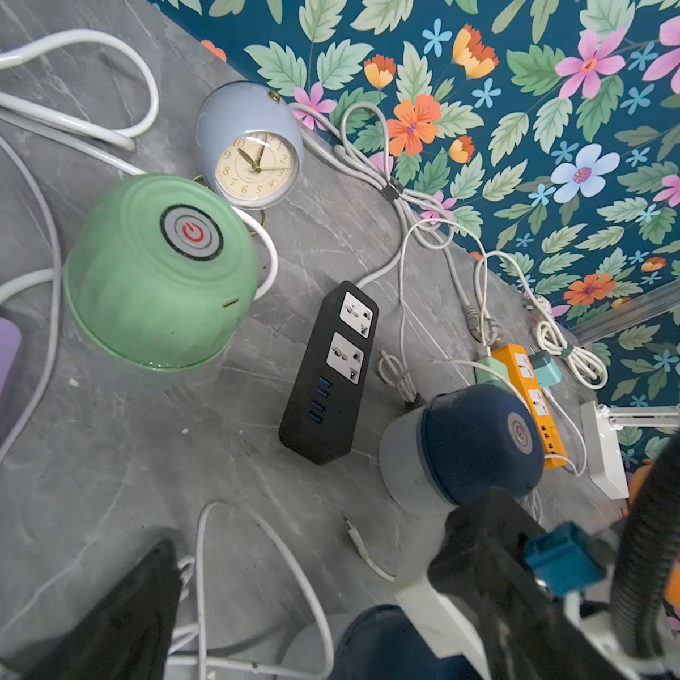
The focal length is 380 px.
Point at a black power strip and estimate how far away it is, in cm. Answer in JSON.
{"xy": [326, 392], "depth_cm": 29.6}
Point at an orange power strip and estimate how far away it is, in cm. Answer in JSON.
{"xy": [511, 355], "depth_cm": 51.7}
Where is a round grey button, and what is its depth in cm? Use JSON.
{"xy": [194, 237], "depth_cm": 17.6}
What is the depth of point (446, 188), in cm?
58.7
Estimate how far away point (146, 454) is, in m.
0.230
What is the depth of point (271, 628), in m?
0.232
